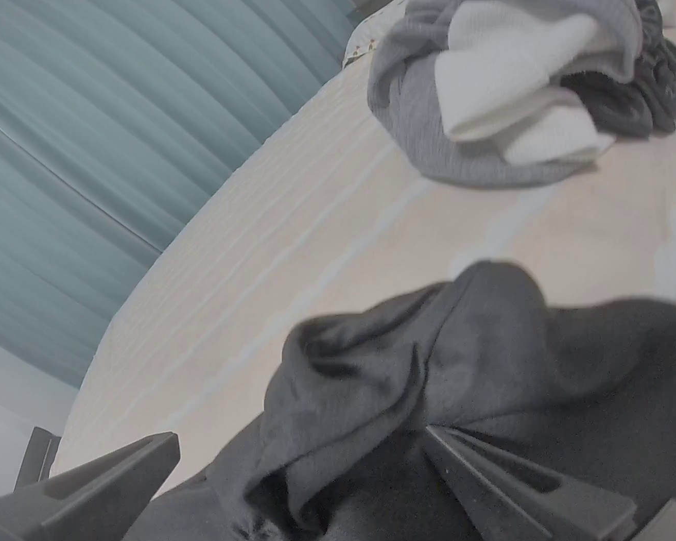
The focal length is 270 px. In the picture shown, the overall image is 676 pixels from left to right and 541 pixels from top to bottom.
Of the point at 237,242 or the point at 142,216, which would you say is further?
the point at 142,216

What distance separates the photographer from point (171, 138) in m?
1.040

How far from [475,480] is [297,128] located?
740 mm

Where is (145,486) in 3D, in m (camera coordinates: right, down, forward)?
(-0.056, 0.065, 0.051)

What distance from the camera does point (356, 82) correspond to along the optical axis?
1.908 feet

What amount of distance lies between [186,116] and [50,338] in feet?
5.974

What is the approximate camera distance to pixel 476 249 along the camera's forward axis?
0.133 metres

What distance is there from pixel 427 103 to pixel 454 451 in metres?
0.188

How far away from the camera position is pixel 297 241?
0.253 m

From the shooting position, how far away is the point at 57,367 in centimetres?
130.7

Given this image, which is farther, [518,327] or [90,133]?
[90,133]

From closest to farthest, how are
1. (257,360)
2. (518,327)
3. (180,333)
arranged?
(518,327) < (257,360) < (180,333)

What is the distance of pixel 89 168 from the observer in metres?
0.927

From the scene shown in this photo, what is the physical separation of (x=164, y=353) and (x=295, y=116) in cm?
84.6

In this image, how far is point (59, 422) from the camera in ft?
3.762

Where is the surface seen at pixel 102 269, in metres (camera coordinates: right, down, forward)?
(-1.339, -0.040, 1.178)

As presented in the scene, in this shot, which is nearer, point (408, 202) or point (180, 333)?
point (408, 202)

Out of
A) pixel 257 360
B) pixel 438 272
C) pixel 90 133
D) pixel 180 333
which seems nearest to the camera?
pixel 438 272

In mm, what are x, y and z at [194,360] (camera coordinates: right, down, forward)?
(-143, 89, 233)

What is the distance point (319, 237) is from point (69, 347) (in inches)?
88.94

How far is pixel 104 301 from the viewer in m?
1.265

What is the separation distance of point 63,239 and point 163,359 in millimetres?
1491

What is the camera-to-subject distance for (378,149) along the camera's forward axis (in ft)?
0.887
